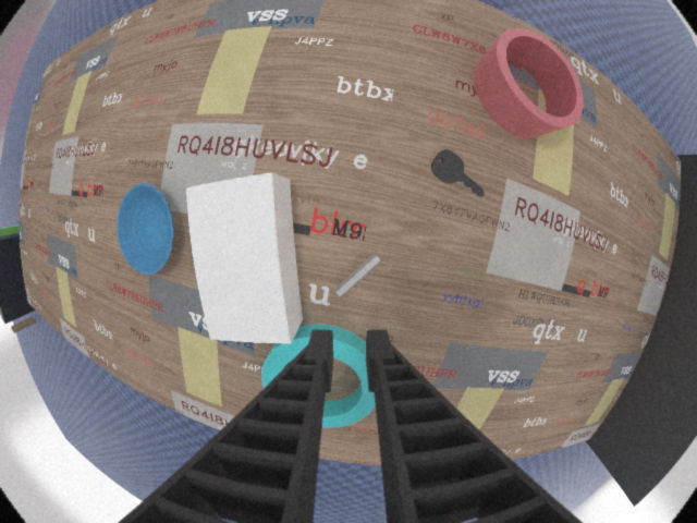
Measure the straight-line distance from the key at (453,170) to the box at (245,258). Give it in centimetres. Number only.
Answer: 17.2
How far does the camera sit from the bowl at (145,229) (centimetres)? Number only.
Answer: 20.9
Estimate depth: the key at (453,170). Give it in centimetres. Number only.
Answer: 18.8
What's the extra depth of the point at (363,429) beyond the box at (245,258) (centimetres)? Number only.
Answer: 8.3
What is the distance between the camera and the point at (576,255) (centimetres)? Number only.
Answer: 19.9
What depth does the camera see the point at (505,179) at (centimetres)? Number only.
Answer: 18.9
